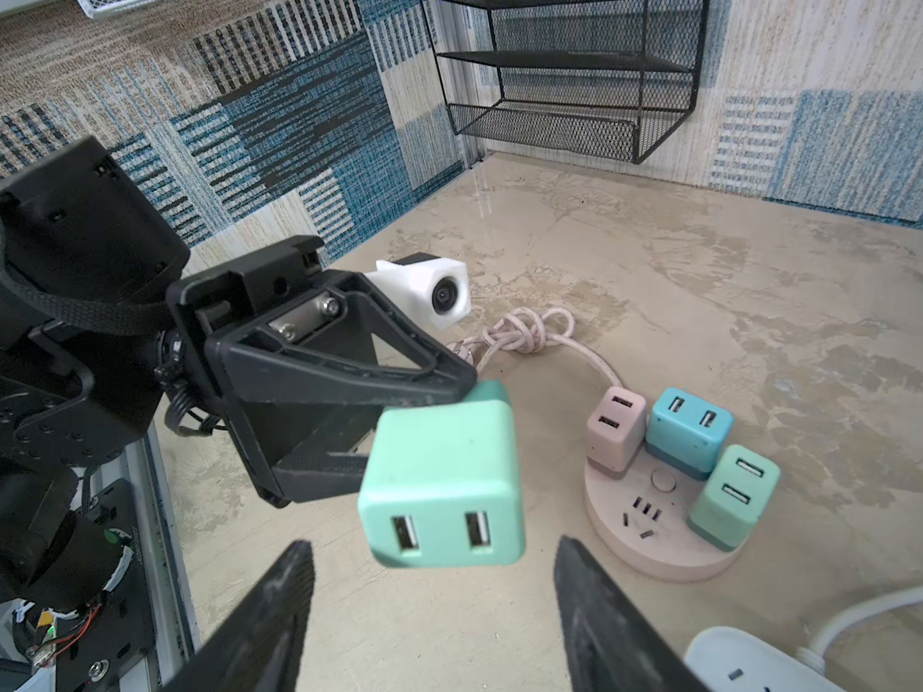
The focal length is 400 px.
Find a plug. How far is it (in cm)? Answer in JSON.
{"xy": [445, 482], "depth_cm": 9.4}
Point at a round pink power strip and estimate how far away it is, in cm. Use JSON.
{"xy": [663, 543], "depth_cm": 24.3}
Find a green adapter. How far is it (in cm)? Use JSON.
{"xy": [733, 494], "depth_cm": 21.2}
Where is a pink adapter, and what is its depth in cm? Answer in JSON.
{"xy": [615, 422], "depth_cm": 25.5}
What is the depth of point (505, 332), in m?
0.408
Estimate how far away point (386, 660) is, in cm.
26.7
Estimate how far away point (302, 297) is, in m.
0.157
